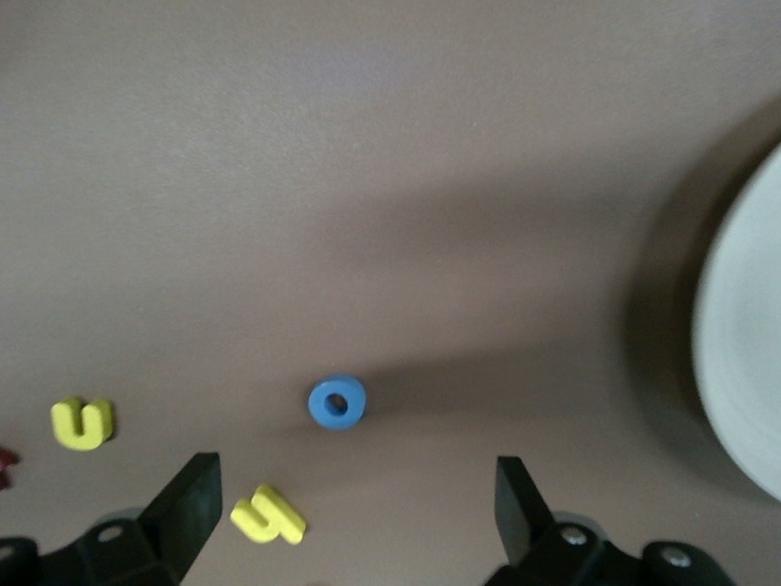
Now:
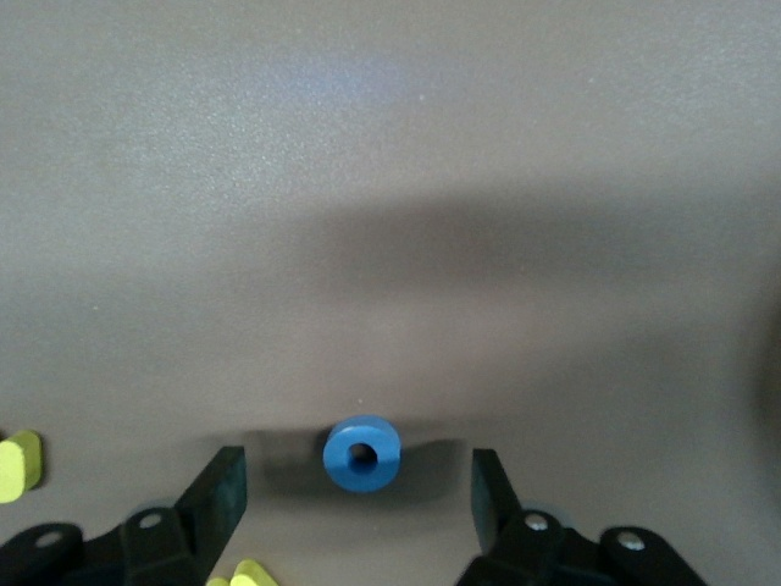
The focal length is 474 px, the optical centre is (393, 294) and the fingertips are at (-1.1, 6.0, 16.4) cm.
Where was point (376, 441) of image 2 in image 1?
[345, 392]
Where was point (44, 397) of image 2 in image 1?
[110, 373]
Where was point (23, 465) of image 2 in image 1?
[101, 422]
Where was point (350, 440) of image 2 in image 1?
[326, 391]
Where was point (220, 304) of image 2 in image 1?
[228, 300]
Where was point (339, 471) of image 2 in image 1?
[321, 415]
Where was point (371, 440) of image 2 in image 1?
[341, 391]
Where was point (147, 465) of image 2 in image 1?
[184, 420]
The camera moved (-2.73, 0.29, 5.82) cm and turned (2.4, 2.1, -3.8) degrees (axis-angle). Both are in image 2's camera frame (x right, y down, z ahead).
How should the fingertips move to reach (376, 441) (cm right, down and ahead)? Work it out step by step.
Match in image 1: (345, 392)
Lens distortion: small
With the camera's turn undone = (345, 392) rotated by (-2.4, -2.1, 3.8) degrees = (320, 409)
Shift in x = 320 - 376 = -56 px
Pixels from centre = 320 - 393 = -73 px
Depth = (focal length * move right - pixels from centre * move ahead) / shift = (474 * (-2.73) - (-73) * 5.82) / (-56) = (-1294.02 - (-424.86)) / (-56) = -869.16 / (-56) = 15.5 cm
Right of the camera = (x - centre x) * depth / focal length = (376 - 393) * 15.5 / 474 = -0.6 cm
Down from the camera = (y - centre y) * depth / focal length = (441 - 294) * 15.5 / 474 = 4.8 cm
From the fingertips = (right, down, depth) - fingertips = (-0.6, 4.8, 15.5) - (-1.1, 6.0, 16.4) = (0.5, -1.2, -0.9) cm
Is that point where the fingertips would close? maybe
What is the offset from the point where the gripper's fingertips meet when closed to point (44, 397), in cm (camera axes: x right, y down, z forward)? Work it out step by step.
Match in image 1: (110, 373)
Lens distortion: small
With the camera's turn undone = (110, 373) rotated by (-2.4, -2.1, 3.8) degrees = (78, 375)
Shift in x = 78 - 44 = 34 px
Pixels from centre = 78 - 393 = -315 px
Depth = (focal length * move right - pixels from centre * move ahead) / shift = (474 * (-2.73) - (-315) * 5.82) / 34 = (-1294.02 - (-1833.3)) / 34 = 539.28 / 34 = 15.9 cm
Right of the camera: about -11.9 cm
Down from the camera: about 3.5 cm
From the fingertips = (right, down, depth) - fingertips = (-11.9, 3.5, 15.9) - (-1.1, 6.0, 16.4) = (-10.8, -2.5, -0.5) cm
Is that point where the fingertips would close? no
